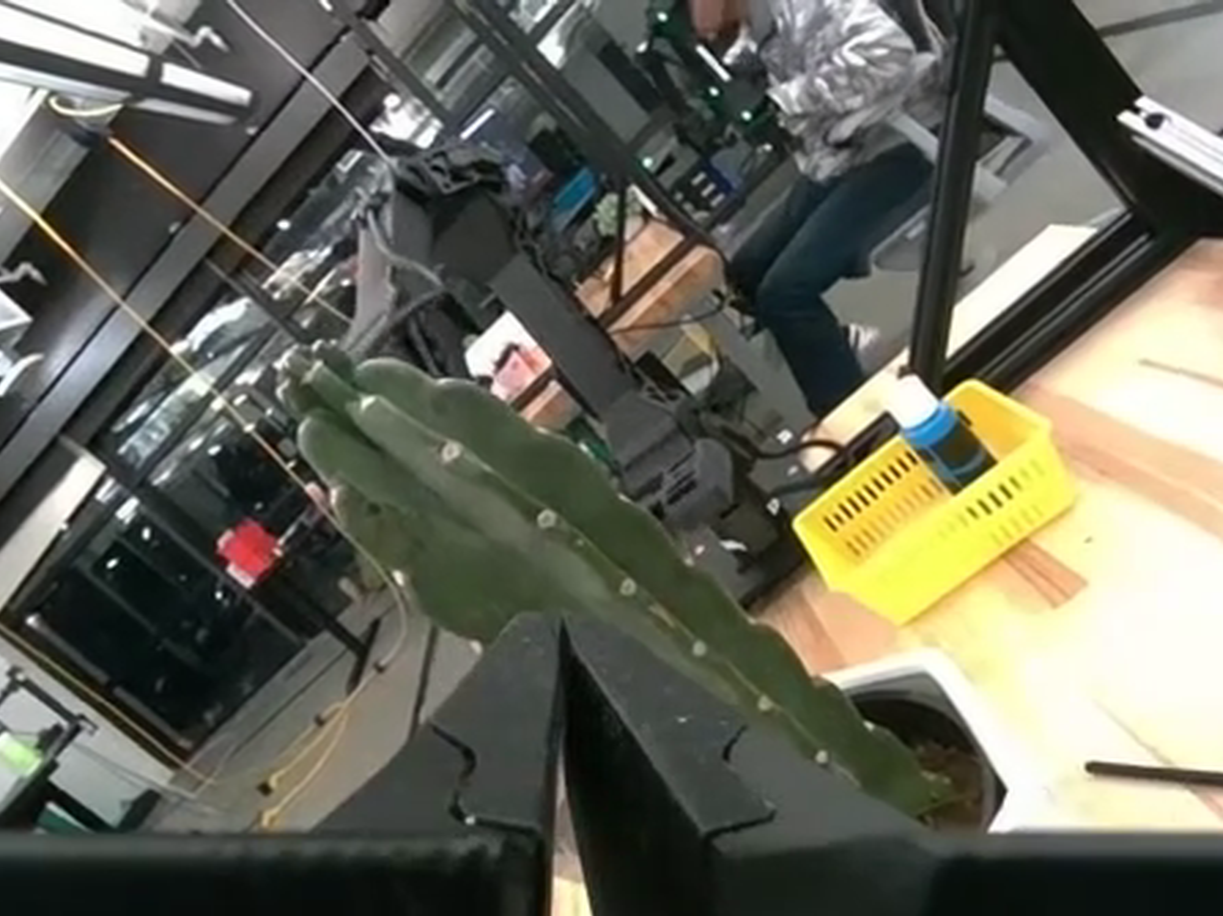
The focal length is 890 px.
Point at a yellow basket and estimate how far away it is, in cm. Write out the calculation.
Location: (930, 544)
Edges: (825, 581), (1046, 423)
Size in pixels = sqrt((1046 - 825)**2 + (581 - 423)**2) = 272 px
Actual size ~ 15.7 cm
Depth = focal length * actual size / size in pixels = 890 * 15.7 / 272 = 51.4 cm
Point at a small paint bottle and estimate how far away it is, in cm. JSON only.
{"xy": [944, 440], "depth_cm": 55.6}
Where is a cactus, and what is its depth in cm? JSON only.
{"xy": [473, 497], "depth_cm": 24.8}
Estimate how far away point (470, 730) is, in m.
0.073
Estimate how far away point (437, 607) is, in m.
0.261
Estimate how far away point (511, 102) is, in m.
3.160
